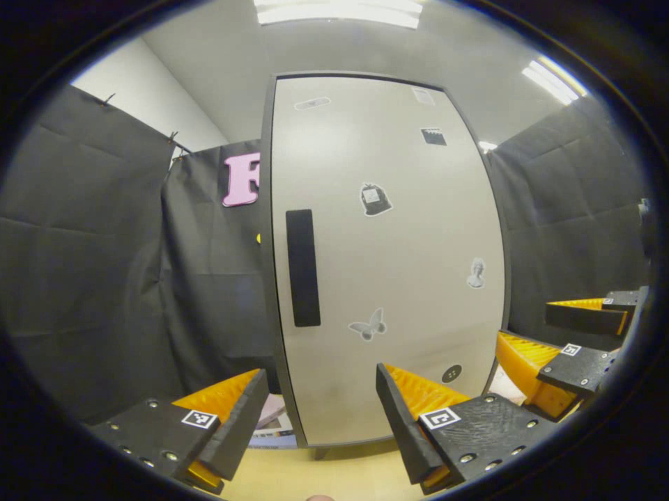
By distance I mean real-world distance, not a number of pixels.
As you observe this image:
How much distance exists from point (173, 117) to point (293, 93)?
1881mm

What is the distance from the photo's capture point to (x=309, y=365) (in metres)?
0.280

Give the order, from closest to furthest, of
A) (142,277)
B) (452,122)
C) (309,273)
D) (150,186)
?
(309,273)
(452,122)
(142,277)
(150,186)

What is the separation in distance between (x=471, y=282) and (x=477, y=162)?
256mm

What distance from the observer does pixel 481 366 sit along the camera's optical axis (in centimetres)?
30.6

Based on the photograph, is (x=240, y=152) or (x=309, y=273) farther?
(x=240, y=152)

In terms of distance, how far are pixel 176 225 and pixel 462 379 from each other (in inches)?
48.68

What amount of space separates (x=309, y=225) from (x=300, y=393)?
0.291 meters

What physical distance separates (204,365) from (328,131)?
3.593 feet

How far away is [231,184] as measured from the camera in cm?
101.5

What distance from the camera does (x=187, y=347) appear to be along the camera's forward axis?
75.7 cm

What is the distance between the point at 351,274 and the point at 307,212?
0.111 meters

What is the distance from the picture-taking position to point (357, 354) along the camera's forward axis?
0.287 metres

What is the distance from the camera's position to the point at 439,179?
0.322 metres

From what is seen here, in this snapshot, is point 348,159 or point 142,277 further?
point 142,277

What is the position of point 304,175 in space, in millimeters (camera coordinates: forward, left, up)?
(300, 42, 123)

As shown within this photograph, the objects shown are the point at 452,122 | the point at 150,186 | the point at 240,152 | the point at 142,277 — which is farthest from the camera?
the point at 240,152

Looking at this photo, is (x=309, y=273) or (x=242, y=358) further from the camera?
(x=242, y=358)

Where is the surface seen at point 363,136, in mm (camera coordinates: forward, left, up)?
(318, -50, 210)

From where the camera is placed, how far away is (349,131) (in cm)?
31.7

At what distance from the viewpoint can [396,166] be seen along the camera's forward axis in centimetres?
31.6

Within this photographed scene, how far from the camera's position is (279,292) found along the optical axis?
0.283 meters

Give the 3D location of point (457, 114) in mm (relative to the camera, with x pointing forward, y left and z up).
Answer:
(342, -275, 334)
